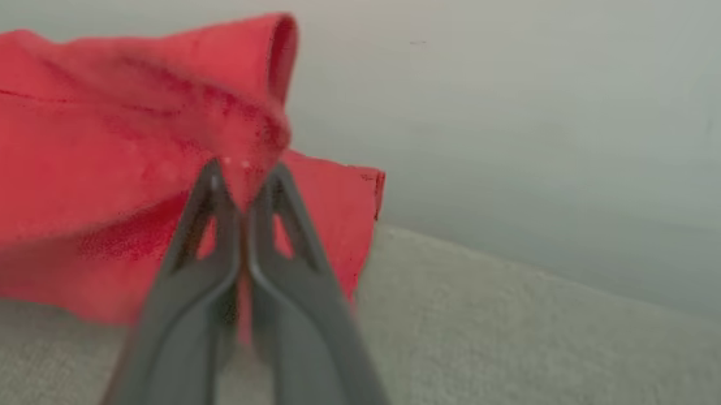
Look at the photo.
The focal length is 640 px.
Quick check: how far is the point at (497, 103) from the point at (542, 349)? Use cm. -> about 19 centimeters
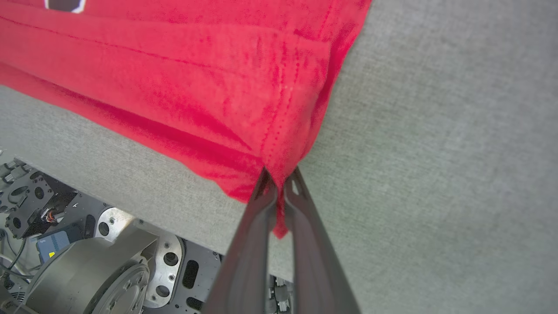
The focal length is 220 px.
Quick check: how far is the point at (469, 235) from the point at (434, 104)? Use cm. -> about 7 centimeters
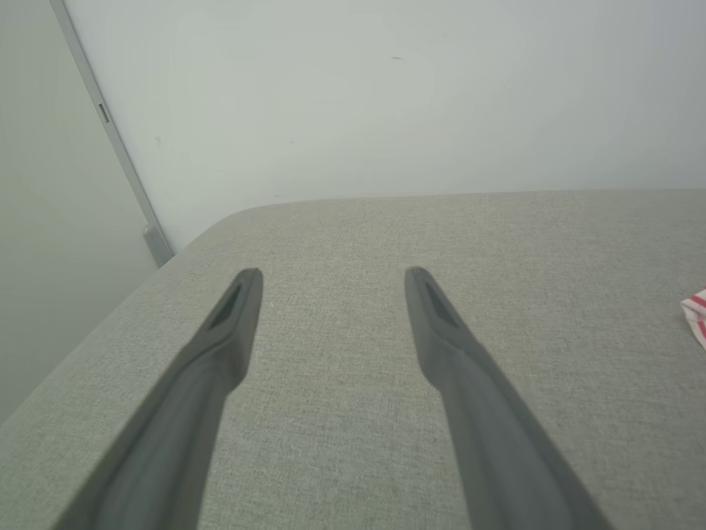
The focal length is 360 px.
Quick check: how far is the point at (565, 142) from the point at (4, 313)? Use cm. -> about 97 centimeters
